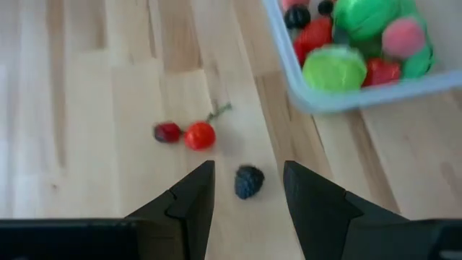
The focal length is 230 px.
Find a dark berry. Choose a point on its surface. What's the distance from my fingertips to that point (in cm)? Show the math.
Where the fingertips would meet: pixel (254, 173), depth ≈ 11.0 cm
Dark berry: pixel (249, 181), depth ≈ 17.5 cm
Forward = object depth − fingertip depth = 17.5 − 11.0 = 6.5 cm
Right of the fingertips ≈ 0.2 cm
Down from the fingertips ≈ 1.8 cm
Total distance = √(forward² + right² + down²) = √(6.5² + 0.2² + 1.8²) = 6.7 cm
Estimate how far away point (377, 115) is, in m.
0.209
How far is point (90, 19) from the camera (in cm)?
23.6
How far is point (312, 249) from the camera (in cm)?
7.8
